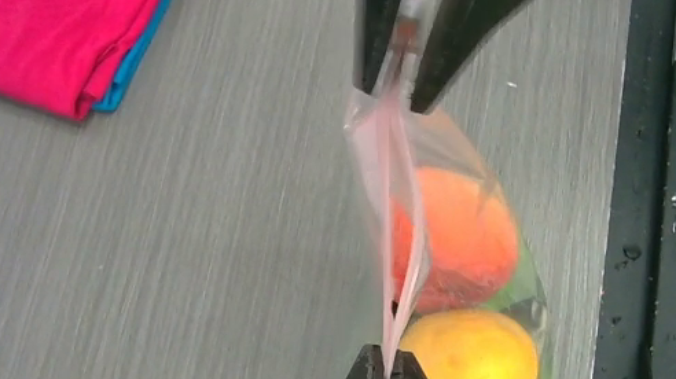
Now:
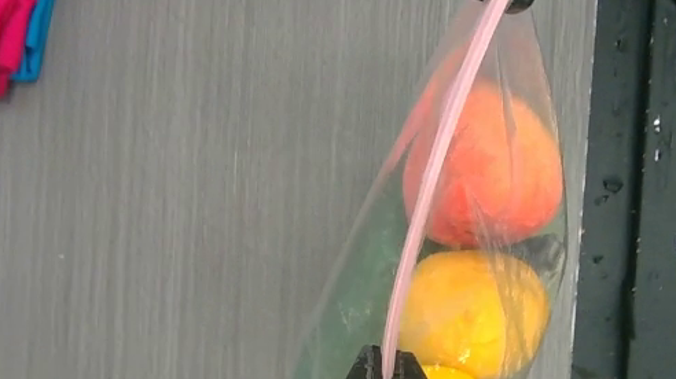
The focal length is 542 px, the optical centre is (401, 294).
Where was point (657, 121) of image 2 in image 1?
[674, 197]
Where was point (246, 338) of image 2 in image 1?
[266, 362]
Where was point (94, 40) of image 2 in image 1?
[172, 84]
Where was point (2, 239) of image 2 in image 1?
[47, 245]
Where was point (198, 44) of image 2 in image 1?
[265, 96]
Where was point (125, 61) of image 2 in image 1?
[197, 103]
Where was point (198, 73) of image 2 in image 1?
[261, 119]
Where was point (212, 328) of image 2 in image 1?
[233, 349]
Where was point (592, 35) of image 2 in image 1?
[617, 120]
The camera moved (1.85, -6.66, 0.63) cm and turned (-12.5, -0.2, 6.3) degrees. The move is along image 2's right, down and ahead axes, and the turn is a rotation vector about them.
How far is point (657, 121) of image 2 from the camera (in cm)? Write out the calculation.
Same point in image 1: (674, 197)
Lens distortion: small
Without the rotation = (674, 197) rotated by (12.5, 0.2, -6.3) degrees = (676, 35)
Disparity in y = 35 - 121 = -86 px
Pixels from centre = 35 - 294 = -259 px
Depth = (focal length * move down - pixels from centre * move ahead) / disparity = (542 * (-6.66) - (-259) * 0.63) / (-86) = (-3609.72 - (-163.17)) / (-86) = -3446.55 / (-86) = 40.1 cm
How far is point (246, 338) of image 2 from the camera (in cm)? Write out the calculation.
Same point in image 1: (266, 362)
Lens distortion: small
Without the rotation = (266, 362) rotated by (12.5, 0.2, -6.3) degrees = (271, 258)
Disparity in y = 258 - 338 = -80 px
Pixels from centre = 258 - 294 = -36 px
Depth = (focal length * move down - pixels from centre * move ahead) / disparity = (542 * (-6.66) - (-36) * 0.63) / (-80) = (-3609.72 - (-22.68)) / (-80) = -3587.04 / (-80) = 44.8 cm
